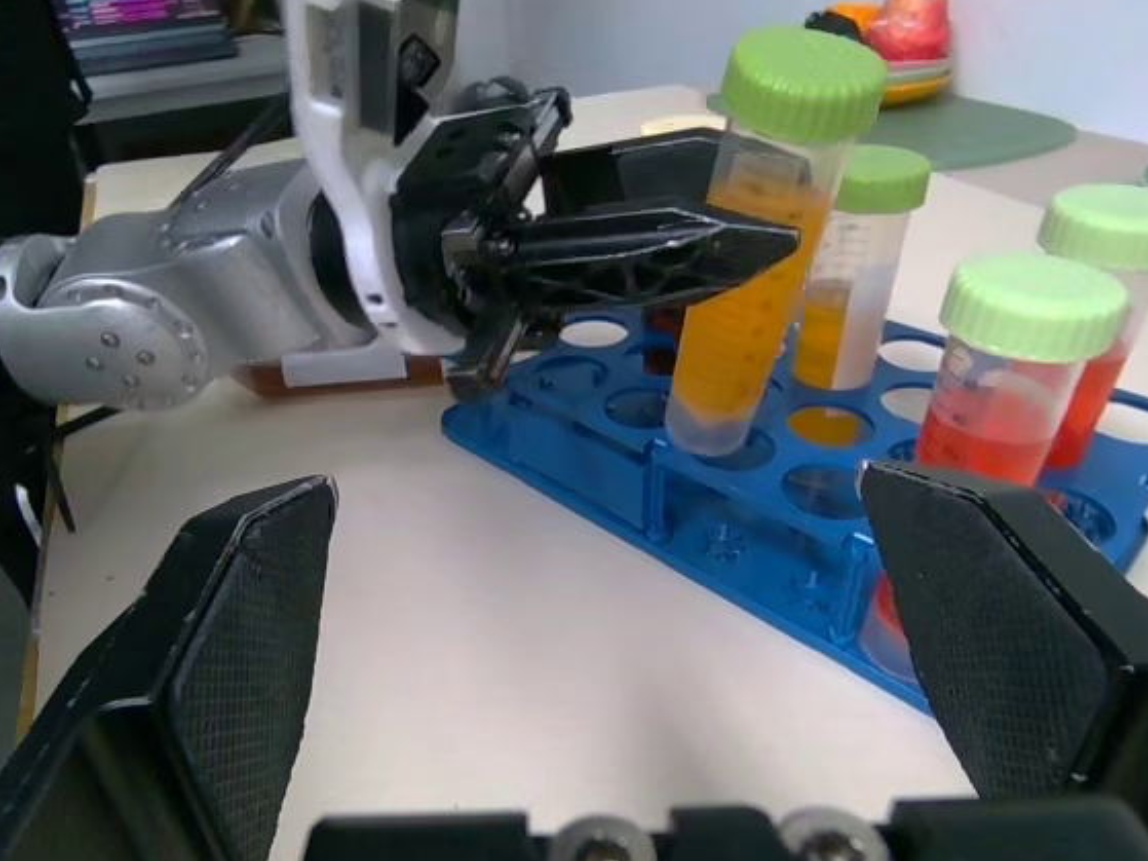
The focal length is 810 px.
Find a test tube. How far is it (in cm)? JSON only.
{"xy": [804, 91], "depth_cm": 18.0}
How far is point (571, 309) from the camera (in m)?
0.22
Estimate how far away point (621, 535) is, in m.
0.28
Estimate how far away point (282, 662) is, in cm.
8.0
